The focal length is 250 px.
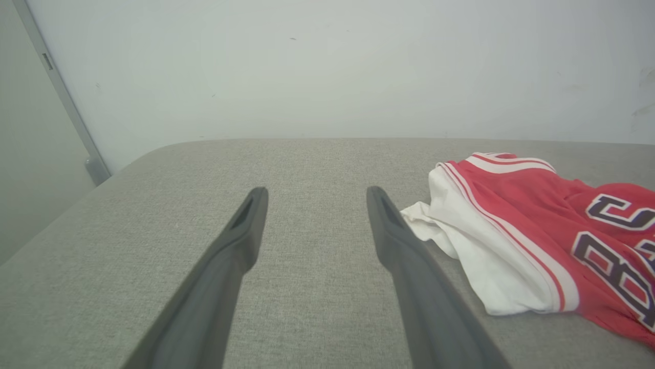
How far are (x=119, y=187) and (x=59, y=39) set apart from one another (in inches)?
20.68

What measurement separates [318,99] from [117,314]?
532 millimetres

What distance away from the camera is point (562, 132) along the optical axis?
60.6cm

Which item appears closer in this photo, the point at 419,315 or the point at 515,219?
the point at 419,315

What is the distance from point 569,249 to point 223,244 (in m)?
0.244

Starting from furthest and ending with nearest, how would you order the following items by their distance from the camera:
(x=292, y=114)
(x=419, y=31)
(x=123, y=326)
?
(x=292, y=114) → (x=419, y=31) → (x=123, y=326)

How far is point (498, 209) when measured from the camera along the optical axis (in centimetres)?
21.2

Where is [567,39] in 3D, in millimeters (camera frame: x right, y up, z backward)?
(524, 298, -497)

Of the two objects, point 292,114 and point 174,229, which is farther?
point 292,114

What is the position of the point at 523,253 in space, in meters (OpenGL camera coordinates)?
(0.152, -0.057, -0.183)

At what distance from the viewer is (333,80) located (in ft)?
1.897

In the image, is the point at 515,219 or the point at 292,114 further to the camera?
the point at 292,114

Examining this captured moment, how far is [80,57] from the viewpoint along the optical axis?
1.904 feet

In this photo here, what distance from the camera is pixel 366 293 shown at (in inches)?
7.93

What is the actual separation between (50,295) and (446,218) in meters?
0.365

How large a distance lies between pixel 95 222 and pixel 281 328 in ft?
0.893

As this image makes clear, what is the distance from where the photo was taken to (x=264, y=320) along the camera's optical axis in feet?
0.619

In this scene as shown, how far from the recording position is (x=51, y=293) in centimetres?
21.3

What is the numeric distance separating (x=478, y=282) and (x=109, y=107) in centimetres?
87.4

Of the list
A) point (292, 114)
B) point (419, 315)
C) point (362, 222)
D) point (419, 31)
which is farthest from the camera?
point (292, 114)

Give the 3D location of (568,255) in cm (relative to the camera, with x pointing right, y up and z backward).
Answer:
(18.7, -5.9, -18.1)

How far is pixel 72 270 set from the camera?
0.765 ft

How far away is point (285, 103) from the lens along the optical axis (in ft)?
2.017
